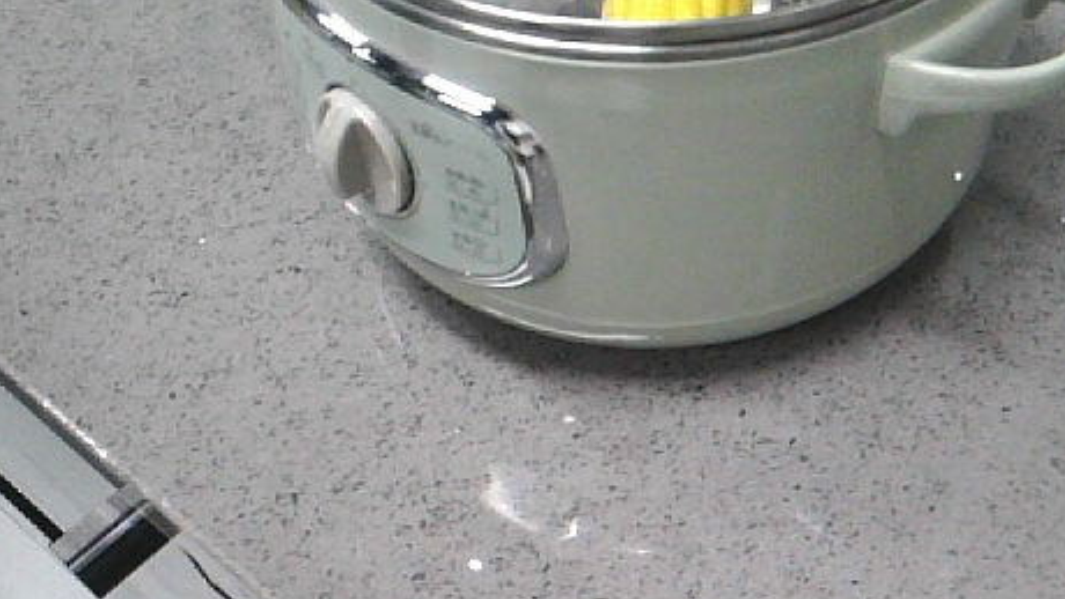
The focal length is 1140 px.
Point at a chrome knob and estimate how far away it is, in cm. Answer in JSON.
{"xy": [360, 151], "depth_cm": 33.7}
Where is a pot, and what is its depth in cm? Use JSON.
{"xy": [596, 179], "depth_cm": 31.4}
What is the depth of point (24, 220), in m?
0.451
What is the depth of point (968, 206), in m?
0.439
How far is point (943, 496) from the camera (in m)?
0.370
